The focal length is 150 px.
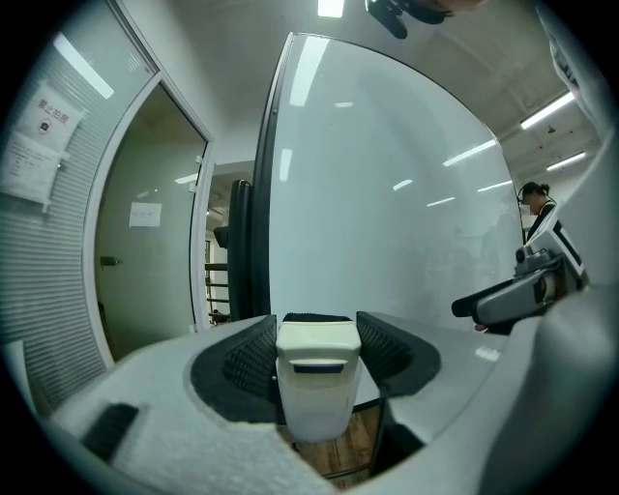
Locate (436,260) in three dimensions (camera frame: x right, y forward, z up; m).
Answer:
(0.191, 0.183, -0.021)

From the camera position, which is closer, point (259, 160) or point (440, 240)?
point (259, 160)

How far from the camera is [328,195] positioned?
0.525 ft

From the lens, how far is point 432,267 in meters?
0.181

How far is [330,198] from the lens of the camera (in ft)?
0.526

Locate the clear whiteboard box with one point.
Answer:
(316, 419)

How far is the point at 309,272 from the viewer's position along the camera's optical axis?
152mm

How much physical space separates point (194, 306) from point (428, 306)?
170.0 cm

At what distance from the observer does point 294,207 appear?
0.153 meters

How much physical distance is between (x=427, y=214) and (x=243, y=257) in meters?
0.254

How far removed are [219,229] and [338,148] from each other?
17.3 cm

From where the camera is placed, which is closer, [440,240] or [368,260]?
[368,260]

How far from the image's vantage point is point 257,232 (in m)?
0.142

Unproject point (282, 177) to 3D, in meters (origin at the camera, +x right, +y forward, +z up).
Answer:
(-0.032, 0.153, 0.078)

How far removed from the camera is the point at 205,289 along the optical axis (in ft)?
4.112

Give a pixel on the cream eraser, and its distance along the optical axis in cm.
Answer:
(318, 357), 6.9 cm

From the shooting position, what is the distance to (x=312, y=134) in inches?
6.36

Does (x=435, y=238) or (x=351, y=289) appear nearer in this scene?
(x=351, y=289)

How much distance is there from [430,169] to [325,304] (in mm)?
275
